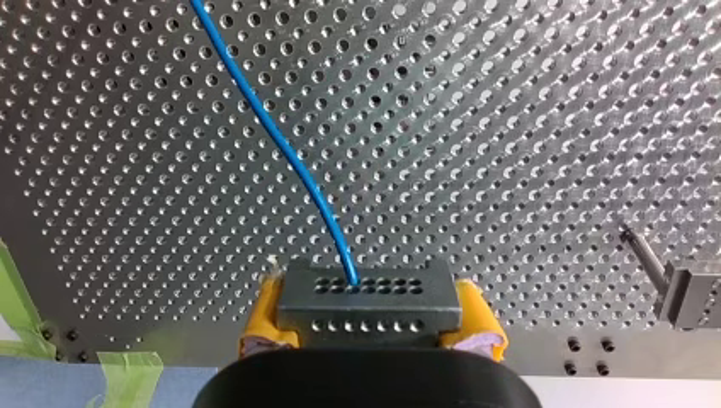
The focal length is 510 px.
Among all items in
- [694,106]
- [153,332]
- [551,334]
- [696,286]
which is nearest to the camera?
[696,286]

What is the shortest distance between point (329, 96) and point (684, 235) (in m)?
0.301

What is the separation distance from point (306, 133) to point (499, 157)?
0.148 m

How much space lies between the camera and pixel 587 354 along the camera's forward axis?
47.8cm

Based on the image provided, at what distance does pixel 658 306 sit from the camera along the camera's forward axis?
0.320 metres

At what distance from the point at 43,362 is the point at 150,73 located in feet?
1.583

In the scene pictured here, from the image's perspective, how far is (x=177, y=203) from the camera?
0.440 m

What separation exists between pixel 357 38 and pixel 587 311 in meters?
0.305

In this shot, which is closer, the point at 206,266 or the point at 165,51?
the point at 165,51

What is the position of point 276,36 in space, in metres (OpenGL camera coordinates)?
(-0.061, 0.128, -0.360)

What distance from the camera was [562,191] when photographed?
0.398 m

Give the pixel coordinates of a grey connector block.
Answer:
[366,298]

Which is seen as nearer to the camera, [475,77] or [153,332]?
[475,77]

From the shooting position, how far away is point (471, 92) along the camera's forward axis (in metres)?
0.366

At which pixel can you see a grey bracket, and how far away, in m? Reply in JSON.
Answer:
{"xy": [684, 294], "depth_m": 0.298}

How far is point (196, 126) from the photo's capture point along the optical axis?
15.82 inches

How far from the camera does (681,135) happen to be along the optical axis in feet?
1.199

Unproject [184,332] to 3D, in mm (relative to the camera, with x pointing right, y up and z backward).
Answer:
(-180, -115, -519)

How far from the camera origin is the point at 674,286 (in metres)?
0.304

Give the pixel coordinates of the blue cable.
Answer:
(281, 141)

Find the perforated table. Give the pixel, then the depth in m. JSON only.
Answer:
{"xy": [510, 128], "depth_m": 0.376}
